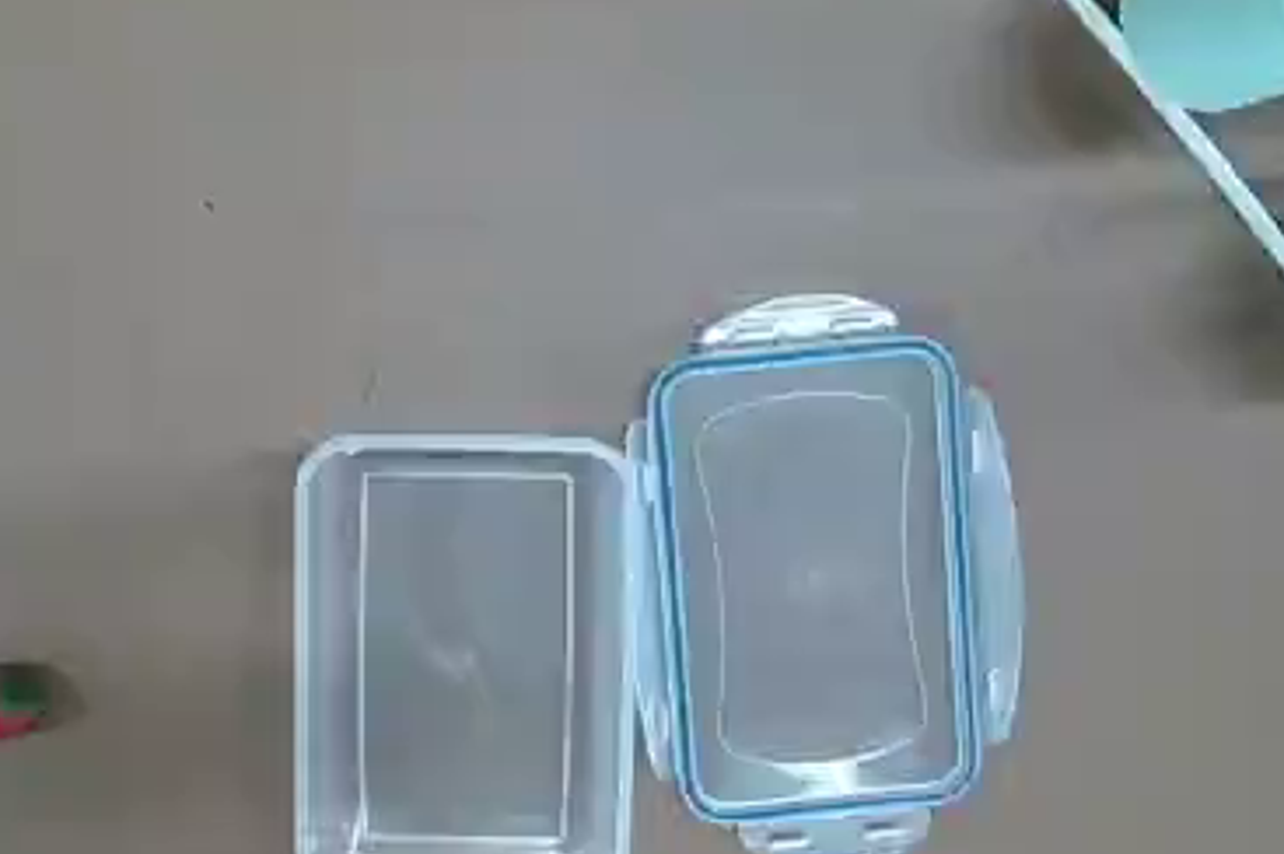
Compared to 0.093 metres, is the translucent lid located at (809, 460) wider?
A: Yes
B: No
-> A: Yes
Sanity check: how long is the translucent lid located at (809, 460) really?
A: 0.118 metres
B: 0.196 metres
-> B: 0.196 metres
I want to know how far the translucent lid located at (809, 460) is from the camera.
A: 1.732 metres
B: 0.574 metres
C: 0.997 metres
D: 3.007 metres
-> B: 0.574 metres
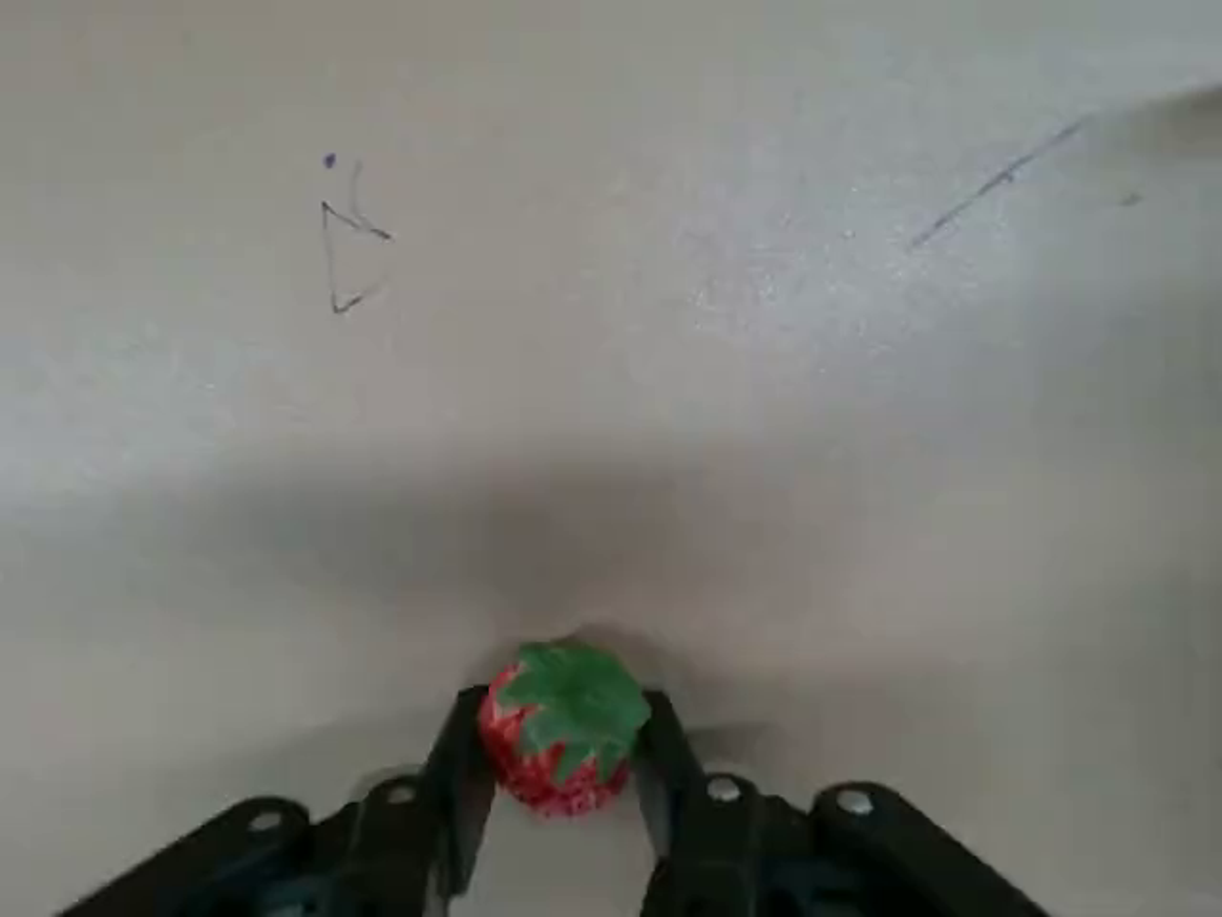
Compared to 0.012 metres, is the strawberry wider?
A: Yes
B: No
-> A: Yes
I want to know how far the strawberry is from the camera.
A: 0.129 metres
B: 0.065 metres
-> A: 0.129 metres
